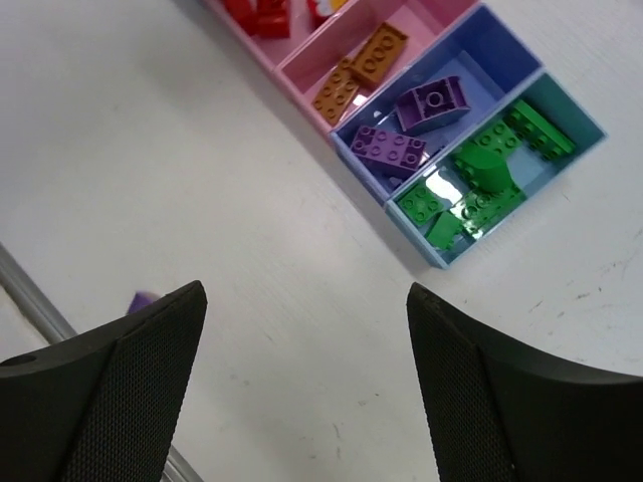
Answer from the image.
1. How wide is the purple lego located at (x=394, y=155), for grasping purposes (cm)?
around 3.6 centimetres
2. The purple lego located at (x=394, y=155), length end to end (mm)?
around 63 millimetres
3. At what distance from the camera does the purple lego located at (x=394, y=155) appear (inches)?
around 13.5 inches
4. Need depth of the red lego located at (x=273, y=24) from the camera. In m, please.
around 0.390 metres
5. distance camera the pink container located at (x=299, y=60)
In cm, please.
around 34.8 centimetres
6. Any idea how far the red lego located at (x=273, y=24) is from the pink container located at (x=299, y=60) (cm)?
around 7.6 centimetres
